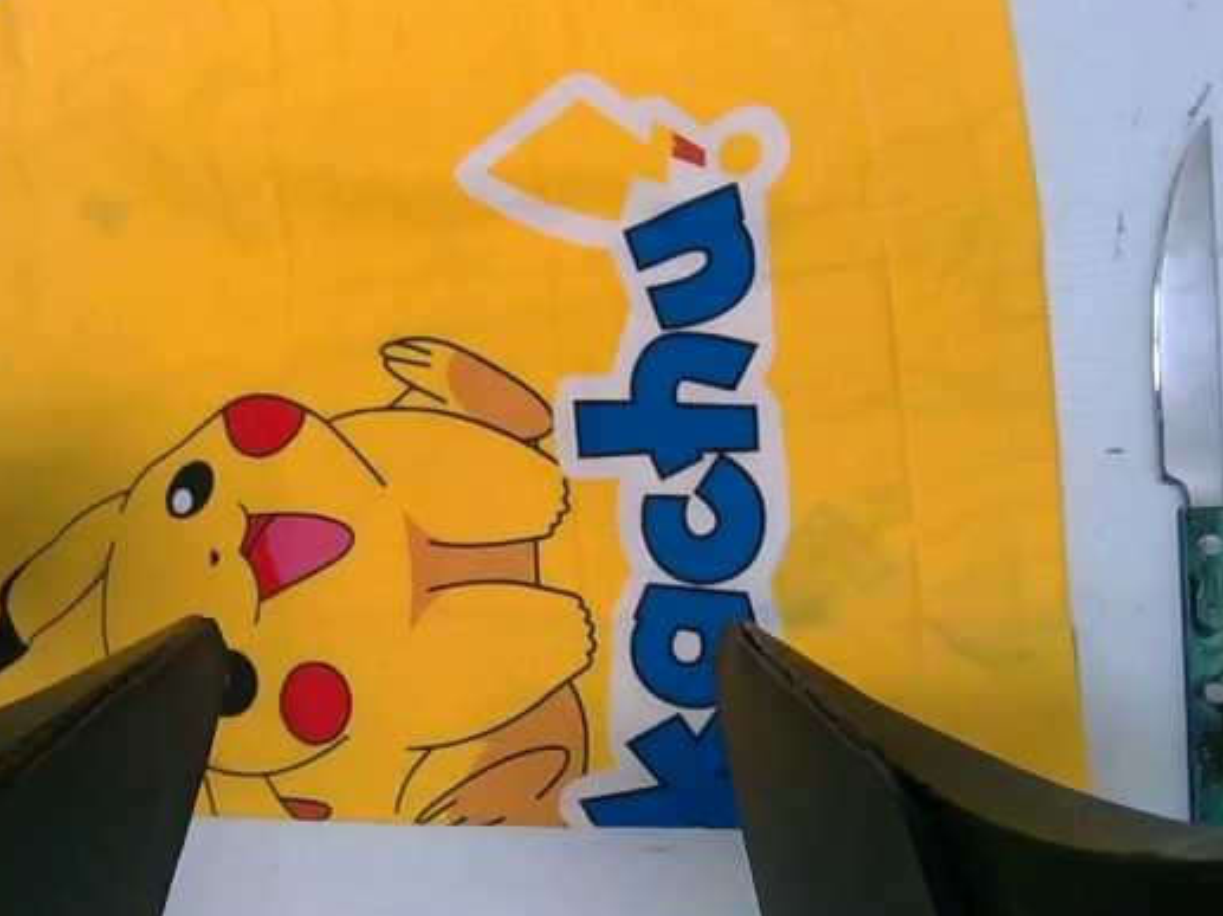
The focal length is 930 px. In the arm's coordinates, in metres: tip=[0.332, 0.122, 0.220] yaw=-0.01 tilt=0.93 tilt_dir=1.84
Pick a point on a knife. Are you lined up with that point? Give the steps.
Knife: pixel (1198, 476)
Spot straight below the gripper: (678, 581)
Gap right in the picture ≈ 0.164 m
Gap up in the picture ≈ 0.038 m
Picture right, in the arm's axes = (cos(yaw), sin(yaw)) = (cos(-0.01), sin(-0.01)) = (1.000, -0.010)
Picture up, in the arm's axes = (-sin(yaw), cos(yaw)) = (0.010, 1.000)
Move = gap right × picture right + gap up × picture up = 0.164 × (1.000, -0.010) + 0.038 × (0.010, 1.000) = (0.164, 0.036) m
Target = tip + move = (0.332, 0.122) + (0.164, 0.036) = (0.496, 0.158) m
Distance to move = √(0.164² + 0.036²) = 0.168 m
Lined up (within 0.02 m)? 0.168 ≥ 0.02, so no
